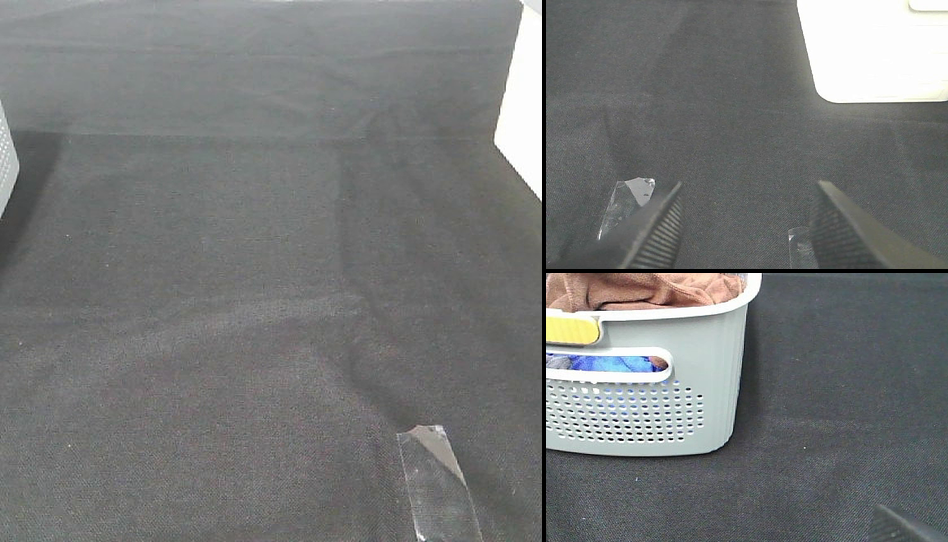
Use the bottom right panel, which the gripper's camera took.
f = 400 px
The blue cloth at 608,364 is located 28.2 centimeters from the end effector's fingertips.
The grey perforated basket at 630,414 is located 27.1 centimeters from the end effector's fingertips.
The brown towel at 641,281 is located 41.7 centimeters from the end effector's fingertips.
